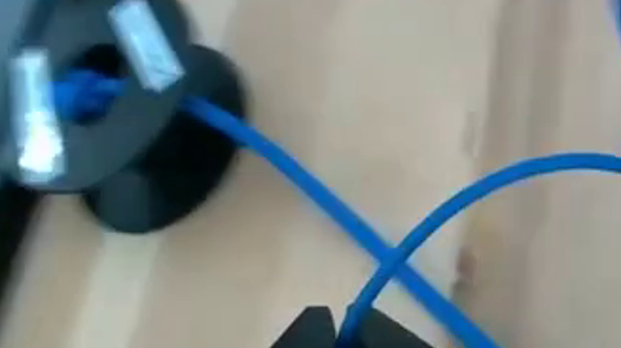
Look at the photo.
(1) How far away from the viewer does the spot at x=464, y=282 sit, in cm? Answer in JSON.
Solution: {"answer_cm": 14.1}
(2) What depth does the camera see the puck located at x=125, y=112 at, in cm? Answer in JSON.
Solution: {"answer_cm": 15.8}
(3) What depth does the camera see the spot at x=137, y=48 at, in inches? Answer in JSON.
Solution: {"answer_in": 6.5}
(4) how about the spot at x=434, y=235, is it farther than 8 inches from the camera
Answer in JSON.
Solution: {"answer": false}
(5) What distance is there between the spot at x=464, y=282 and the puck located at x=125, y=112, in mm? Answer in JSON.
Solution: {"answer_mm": 94}
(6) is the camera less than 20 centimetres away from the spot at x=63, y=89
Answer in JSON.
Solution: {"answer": true}
